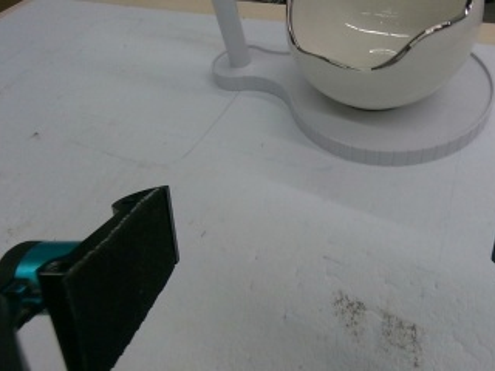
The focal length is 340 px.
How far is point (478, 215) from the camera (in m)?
0.218
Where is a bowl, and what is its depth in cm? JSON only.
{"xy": [379, 50], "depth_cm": 28.5}
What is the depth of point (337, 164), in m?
0.256
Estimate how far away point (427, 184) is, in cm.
23.7
